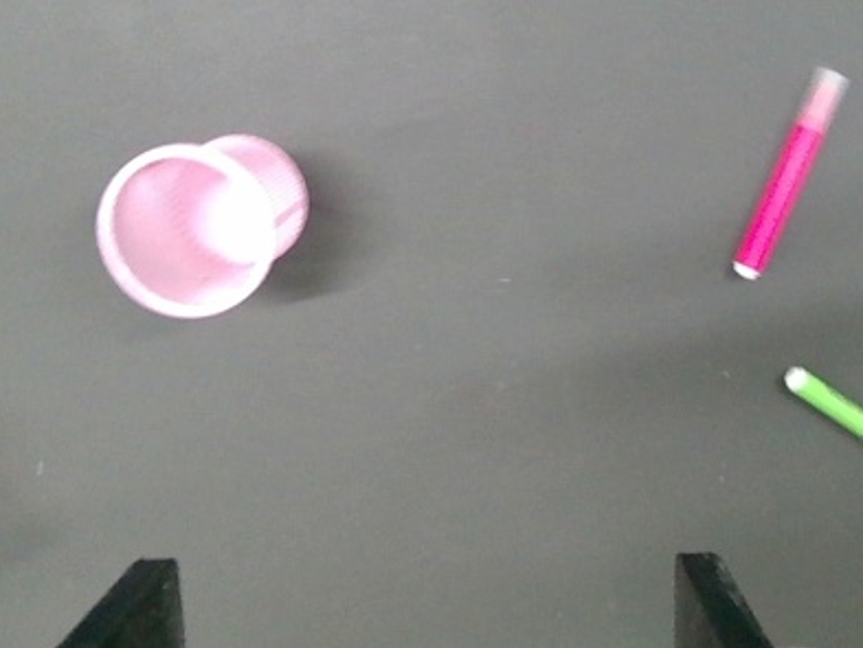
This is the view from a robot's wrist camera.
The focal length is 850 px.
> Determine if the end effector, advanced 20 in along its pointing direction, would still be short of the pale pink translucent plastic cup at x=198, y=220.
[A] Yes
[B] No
[B]
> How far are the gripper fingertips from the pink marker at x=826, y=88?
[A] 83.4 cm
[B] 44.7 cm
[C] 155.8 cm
[B]
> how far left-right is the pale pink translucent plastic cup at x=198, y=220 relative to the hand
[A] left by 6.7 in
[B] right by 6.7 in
[A]
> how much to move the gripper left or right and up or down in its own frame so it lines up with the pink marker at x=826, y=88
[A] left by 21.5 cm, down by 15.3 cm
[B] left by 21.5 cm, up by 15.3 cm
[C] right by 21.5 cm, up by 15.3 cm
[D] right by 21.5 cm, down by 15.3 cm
[C]
